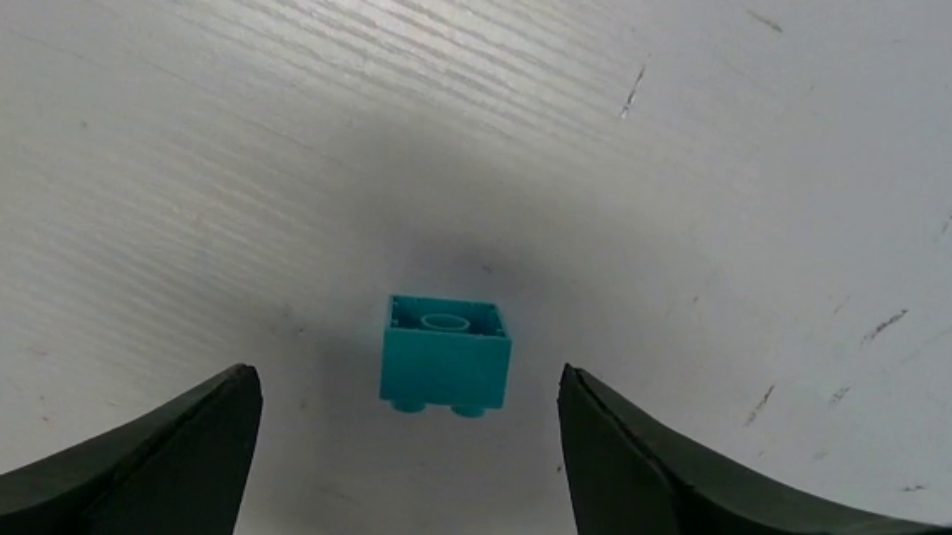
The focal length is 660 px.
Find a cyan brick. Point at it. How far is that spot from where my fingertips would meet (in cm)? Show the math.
Where the fingertips would meet: at (408, 382), depth ≈ 14.9 cm
Cyan brick: at (446, 353), depth ≈ 16.3 cm
Ahead = object depth − fingertip depth = 16.3 − 14.9 = 1.4 cm
Right of the fingertips ≈ 0.9 cm
Down from the fingertips ≈ -0.5 cm
Total distance = √(ahead² + right² + down²) = √(1.4² + 0.9² + (-0.5)²) = 1.7 cm
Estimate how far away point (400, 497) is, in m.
0.208
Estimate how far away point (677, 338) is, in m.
0.196
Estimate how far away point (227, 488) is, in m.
0.127
